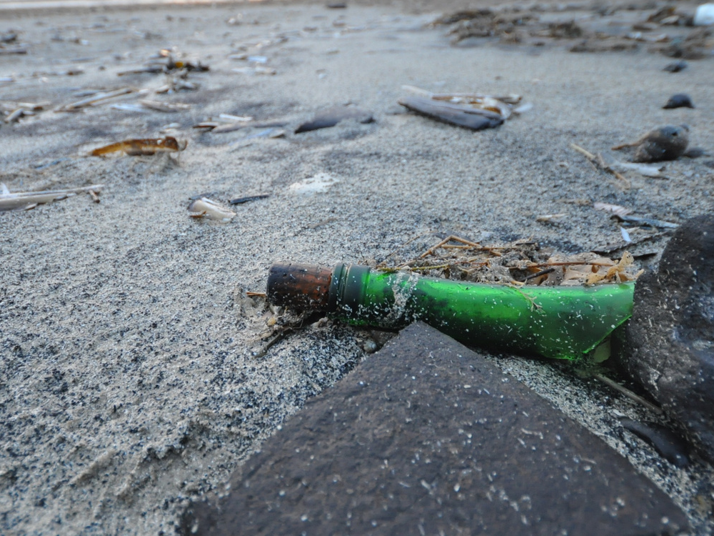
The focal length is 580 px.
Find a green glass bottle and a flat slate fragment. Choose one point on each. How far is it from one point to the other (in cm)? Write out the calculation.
Green glass bottle: at (458, 305), depth ≈ 26.4 cm
Flat slate fragment: at (412, 497), depth ≈ 19.2 cm
Difference across the image ≈ 7.0 cm
Depth difference = 26.4 - 19.2 = 7.2 cm
Total distance = sqrt(difference across the image^2 + depth difference^2) = sqrt(7.0^2 + 7.2^2) = 10.0 cm
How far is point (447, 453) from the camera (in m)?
0.203
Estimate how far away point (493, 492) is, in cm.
19.2
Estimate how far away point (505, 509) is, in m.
0.188
